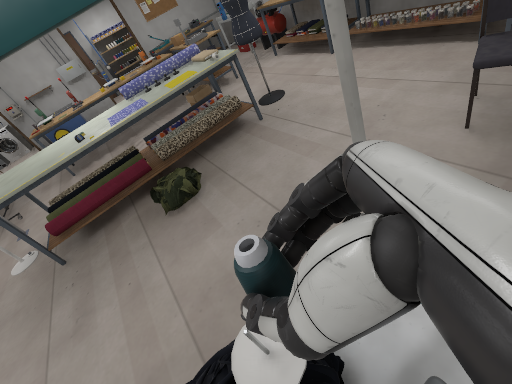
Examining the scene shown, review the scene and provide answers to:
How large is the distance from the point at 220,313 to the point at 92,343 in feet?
3.271

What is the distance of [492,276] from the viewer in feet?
0.213

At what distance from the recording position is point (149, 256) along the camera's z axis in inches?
90.05

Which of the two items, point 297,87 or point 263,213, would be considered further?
point 297,87

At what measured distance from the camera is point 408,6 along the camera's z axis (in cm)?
351.5

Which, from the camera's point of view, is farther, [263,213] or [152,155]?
[152,155]

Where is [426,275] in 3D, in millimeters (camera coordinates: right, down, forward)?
(52, 25, 81)

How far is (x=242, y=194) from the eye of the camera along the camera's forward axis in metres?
2.401

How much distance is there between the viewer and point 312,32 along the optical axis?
433.3 centimetres

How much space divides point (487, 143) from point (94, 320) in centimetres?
304.3

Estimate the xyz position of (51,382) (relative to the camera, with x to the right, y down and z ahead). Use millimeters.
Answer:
(-1348, 1255, 1751)

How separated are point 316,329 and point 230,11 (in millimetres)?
3601

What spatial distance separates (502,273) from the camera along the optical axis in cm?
6.4

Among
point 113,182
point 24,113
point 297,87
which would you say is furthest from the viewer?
point 24,113

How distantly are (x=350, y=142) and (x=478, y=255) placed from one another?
95.65 inches

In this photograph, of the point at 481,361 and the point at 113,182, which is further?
the point at 113,182

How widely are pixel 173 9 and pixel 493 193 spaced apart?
320.38 inches

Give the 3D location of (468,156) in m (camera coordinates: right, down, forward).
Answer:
(1.393, -0.233, 1.742)

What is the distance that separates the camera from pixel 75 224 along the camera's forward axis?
2763mm

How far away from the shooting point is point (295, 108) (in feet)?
10.546

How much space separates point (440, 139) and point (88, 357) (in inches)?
113.81

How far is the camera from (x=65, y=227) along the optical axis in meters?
2.687

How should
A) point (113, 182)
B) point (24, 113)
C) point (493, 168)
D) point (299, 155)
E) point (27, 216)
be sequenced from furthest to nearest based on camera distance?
point (24, 113)
point (27, 216)
point (113, 182)
point (299, 155)
point (493, 168)
